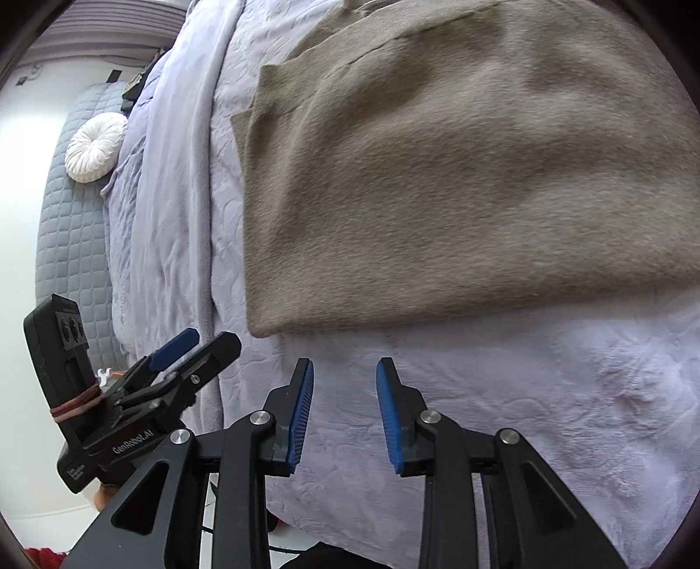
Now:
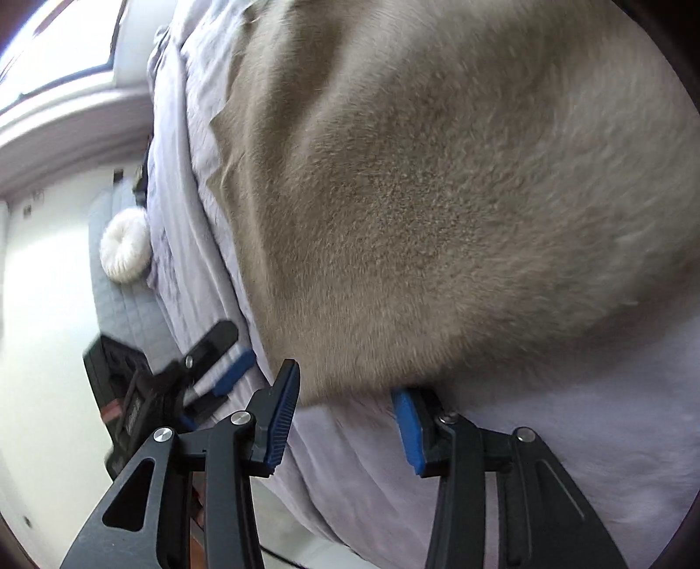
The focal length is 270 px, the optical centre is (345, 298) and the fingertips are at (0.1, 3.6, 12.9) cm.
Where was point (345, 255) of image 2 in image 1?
[362, 222]
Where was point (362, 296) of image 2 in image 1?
[366, 253]
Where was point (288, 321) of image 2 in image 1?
[282, 259]
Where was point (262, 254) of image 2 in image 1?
[281, 198]
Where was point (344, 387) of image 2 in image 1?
[327, 318]
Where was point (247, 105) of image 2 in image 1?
[317, 79]
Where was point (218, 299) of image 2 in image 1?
[186, 225]
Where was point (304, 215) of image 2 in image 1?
[340, 184]
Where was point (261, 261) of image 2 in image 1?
[276, 204]
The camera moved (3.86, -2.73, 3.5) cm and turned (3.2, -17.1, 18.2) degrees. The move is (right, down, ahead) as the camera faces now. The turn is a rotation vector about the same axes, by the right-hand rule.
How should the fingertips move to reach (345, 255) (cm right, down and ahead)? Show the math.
Same point in image 1: (362, 222)
Lens distortion: small
Corrected for the turn = (362, 222) rotated by (-3.2, 17.1, -18.2) degrees = (421, 220)
Shift in x = 421 - 345 = 76 px
Pixels from centre = 421 - 345 = 76 px
Depth = (focal length * move right - pixels from centre * move ahead) / shift = (270 * 3.86 - 76 * 3.5) / 76 = (1042.2 - 266) / 76 = 776.2 / 76 = 10.2 cm
Right of the camera = (x - centre x) * depth / focal length = (345 - 345) * 10.2 / 270 = 0.0 cm
Down from the camera = (y - centre y) * depth / focal length = (255 - 298) * 10.2 / 270 = -1.6 cm
Offset = (right, down, depth) - fingertips = (0.0, -1.6, 10.2) - (0.1, 3.6, 12.9) = (-0.1, -5.2, -2.7) cm
If I closed now, would that point be between the fingertips? no
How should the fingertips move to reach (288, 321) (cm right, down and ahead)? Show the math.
Same point in image 1: (282, 259)
Lens distortion: small
Corrected for the turn = (282, 259) rotated by (-3.2, 17.1, -18.2) degrees = (356, 283)
Shift in x = 356 - 288 = 68 px
Pixels from centre = 356 - 345 = 11 px
Depth = (focal length * move right - pixels from centre * move ahead) / shift = (270 * 3.86 - 11 * 3.5) / 68 = (1042.2 - 38.5) / 68 = 1003.7 / 68 = 14.8 cm
Right of the camera = (x - centre x) * depth / focal length = (288 - 345) * 14.8 / 270 = -3.1 cm
Down from the camera = (y - centre y) * depth / focal length = (321 - 298) * 14.8 / 270 = 1.3 cm
Offset = (right, down, depth) - fingertips = (-3.1, 1.3, 14.8) - (0.1, 3.6, 12.9) = (-3.2, -2.3, 1.9) cm
If I closed now, would that point be between the fingertips? no
